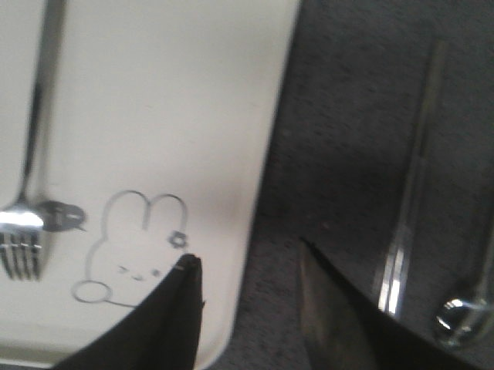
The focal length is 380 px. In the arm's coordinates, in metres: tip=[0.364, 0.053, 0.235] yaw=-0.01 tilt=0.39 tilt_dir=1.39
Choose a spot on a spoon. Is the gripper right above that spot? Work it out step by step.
Spoon: pixel (464, 319)
Spot straight below the gripper: (240, 233)
Offset right in the picture ≈ 0.142 m
Offset up in the picture ≈ -0.061 m
Picture right, in the arm's axes = (cos(yaw), sin(yaw)) = (cos(-0.01), sin(-0.01)) = (1.000, -0.010)
Picture up, in the arm's axes = (-sin(yaw), cos(yaw)) = (0.010, 1.000)
Move = offset right × picture right + offset up × picture up = 0.142 × (1.000, -0.010) + (-0.061) × (0.010, 1.000) = (0.141, -0.062) m
Goal = tip + move = (0.364, 0.053) + (0.141, -0.062) = (0.505, -0.009) m
Distance to move = √(0.141² + (-0.062)²) = 0.154 m
Lined up (within 0.02 m)? 0.154 ≥ 0.02, so no
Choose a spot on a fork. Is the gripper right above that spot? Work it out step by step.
Fork: pixel (21, 223)
Spot straight below the gripper: (240, 233)
Offset right in the picture ≈ -0.127 m
Offset up in the picture ≈ 0.010 m
Picture right, in the arm's axes = (cos(yaw), sin(yaw)) = (cos(-0.01), sin(-0.01)) = (1.000, -0.010)
Picture up, in the arm's axes = (-sin(yaw), cos(yaw)) = (0.010, 1.000)
Move = offset right × picture right + offset up × picture up = -0.127 × (1.000, -0.010) + 0.010 × (0.010, 1.000) = (-0.127, 0.011) m
Goal = tip + move = (0.364, 0.053) + (-0.127, 0.011) = (0.237, 0.064) m
Distance to move = √((-0.127)² + 0.011²) = 0.127 m
Lined up (within 0.02 m)? 0.127 ≥ 0.02, so no
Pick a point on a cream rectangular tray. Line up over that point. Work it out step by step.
Cream rectangular tray: pixel (167, 86)
Spot straight below the gripper: (240, 233)
Offset right in the picture ≈ -0.042 m
Offset up in the picture ≈ 0.089 m
Picture right, in the arm's axes = (cos(yaw), sin(yaw)) = (cos(-0.01), sin(-0.01)) = (1.000, -0.010)
Picture up, in the arm's axes = (-sin(yaw), cos(yaw)) = (0.010, 1.000)
Move = offset right × picture right + offset up × picture up = -0.042 × (1.000, -0.010) + 0.089 × (0.010, 1.000) = (-0.041, 0.089) m
Goal = tip + move = (0.364, 0.053) + (-0.041, 0.089) = (0.323, 0.142) m
Distance to move = √((-0.041)² + 0.089²) = 0.098 m
Lined up to begin with (within 0.02 m)? 0.098 ≥ 0.02, so no
